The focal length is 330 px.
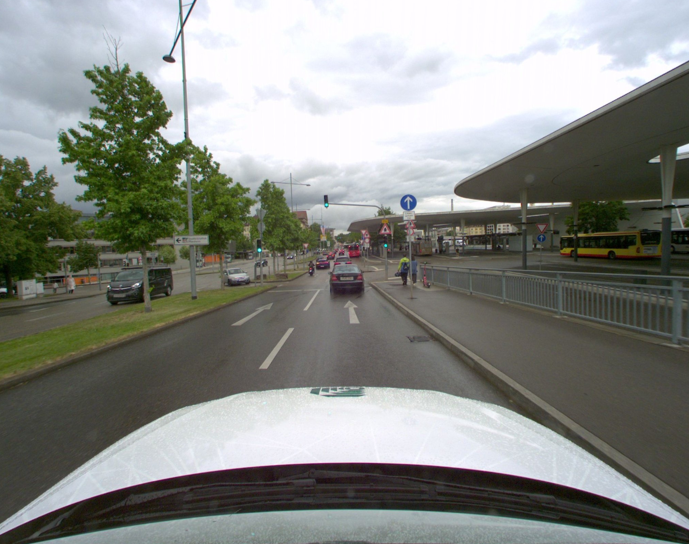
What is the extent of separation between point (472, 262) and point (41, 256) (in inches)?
1756

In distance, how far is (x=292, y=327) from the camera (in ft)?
25.6

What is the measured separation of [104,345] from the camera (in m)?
6.11

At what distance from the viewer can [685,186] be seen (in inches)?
1176

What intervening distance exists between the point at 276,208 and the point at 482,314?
77.0 feet

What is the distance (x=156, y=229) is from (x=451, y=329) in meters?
9.08

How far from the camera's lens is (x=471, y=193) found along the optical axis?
103 ft

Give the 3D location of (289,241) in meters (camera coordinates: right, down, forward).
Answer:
(-6.28, -3.43, 36.72)

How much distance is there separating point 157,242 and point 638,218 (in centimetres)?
6660

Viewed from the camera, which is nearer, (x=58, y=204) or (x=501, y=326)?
(x=501, y=326)

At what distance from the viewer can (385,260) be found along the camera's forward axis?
56263 millimetres

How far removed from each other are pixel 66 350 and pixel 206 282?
98.6ft

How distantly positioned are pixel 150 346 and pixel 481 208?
56.4m

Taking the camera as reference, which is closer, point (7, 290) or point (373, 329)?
point (373, 329)

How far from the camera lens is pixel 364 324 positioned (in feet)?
26.8

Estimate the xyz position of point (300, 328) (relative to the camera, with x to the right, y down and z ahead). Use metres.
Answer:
(-1.04, 1.29, 7.67)

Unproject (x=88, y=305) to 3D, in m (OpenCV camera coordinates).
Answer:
(-14.98, 1.94, 18.90)

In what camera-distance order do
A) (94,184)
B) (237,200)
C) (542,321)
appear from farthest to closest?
(237,200)
(94,184)
(542,321)

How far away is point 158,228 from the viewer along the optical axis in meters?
10.0

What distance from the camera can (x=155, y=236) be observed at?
36.3 feet

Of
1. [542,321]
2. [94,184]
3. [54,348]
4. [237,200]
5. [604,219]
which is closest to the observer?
[54,348]

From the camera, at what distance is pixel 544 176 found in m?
21.9

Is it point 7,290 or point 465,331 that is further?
point 7,290
